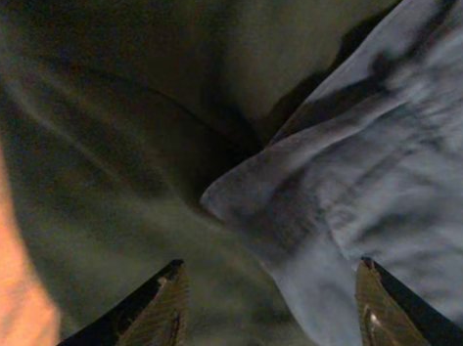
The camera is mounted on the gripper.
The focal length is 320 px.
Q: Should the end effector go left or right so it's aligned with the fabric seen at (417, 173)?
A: right
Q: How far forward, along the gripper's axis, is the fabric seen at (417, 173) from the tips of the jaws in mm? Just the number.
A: 46
